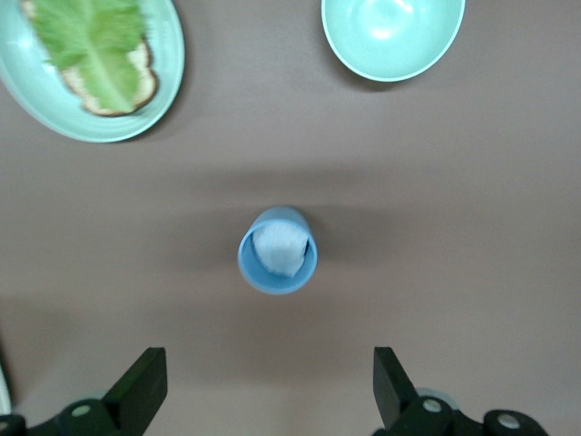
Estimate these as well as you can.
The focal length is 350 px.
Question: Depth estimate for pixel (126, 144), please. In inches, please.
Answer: That's 17 inches.

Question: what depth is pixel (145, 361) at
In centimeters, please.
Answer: 13 centimeters or so.

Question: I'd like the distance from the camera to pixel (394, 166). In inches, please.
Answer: The depth is 17 inches.

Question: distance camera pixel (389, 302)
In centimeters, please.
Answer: Around 48 centimeters.

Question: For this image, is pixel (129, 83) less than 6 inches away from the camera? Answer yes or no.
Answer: no

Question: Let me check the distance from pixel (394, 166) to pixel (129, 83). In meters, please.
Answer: Approximately 0.31 meters.

